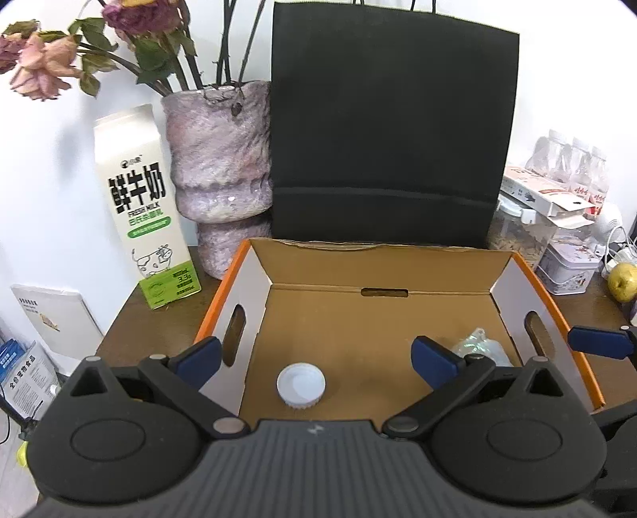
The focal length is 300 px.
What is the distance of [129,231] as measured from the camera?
0.886 ft

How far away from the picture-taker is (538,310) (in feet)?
0.821

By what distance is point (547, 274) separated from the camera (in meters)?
0.352

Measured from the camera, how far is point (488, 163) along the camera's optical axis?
0.266 metres

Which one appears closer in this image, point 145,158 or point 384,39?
point 384,39

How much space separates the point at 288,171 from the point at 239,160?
5.2cm

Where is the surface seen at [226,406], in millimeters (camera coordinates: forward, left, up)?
(213, 73, -113)

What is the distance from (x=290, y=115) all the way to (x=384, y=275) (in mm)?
206

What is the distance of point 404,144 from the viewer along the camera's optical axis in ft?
0.894

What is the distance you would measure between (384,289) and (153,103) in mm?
420

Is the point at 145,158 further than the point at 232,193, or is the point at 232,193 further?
the point at 232,193

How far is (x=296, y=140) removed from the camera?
0.908 ft

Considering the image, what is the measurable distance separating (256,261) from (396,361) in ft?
0.614

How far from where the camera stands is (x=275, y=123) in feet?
0.876

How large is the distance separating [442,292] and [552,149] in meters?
0.298

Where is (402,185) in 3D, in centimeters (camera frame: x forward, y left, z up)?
(29.7, -9.0, 8.5)

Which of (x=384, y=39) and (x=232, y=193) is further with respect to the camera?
(x=232, y=193)

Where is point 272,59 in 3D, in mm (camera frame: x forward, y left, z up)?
(230, 42, 196)

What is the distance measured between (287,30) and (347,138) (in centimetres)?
12.6

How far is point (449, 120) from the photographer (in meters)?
0.249

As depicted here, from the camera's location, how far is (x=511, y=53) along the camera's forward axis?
0.189m

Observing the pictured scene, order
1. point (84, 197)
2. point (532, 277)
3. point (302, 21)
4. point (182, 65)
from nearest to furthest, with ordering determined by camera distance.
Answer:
point (302, 21)
point (182, 65)
point (532, 277)
point (84, 197)

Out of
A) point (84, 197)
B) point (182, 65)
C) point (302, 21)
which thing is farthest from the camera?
point (84, 197)
